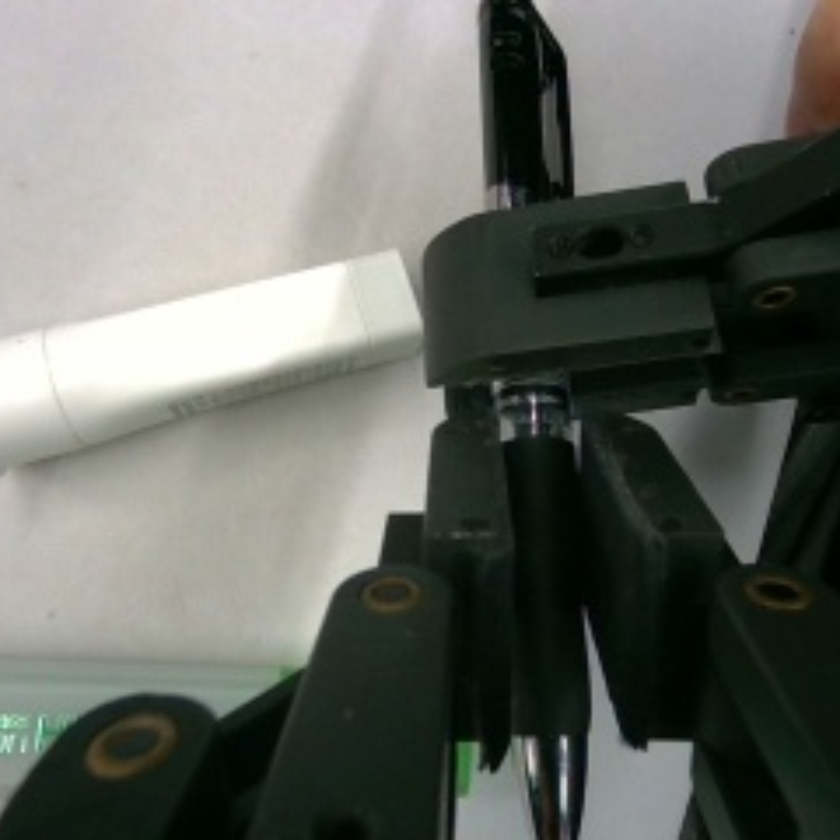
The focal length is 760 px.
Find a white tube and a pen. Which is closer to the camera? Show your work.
White tube: at (57, 390), depth ≈ 13.8 cm
Pen: at (523, 75), depth ≈ 10.5 cm
Depths: 10.5 < 13.8
Closer: pen
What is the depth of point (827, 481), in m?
0.27
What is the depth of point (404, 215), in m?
0.18
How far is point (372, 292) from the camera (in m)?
0.15
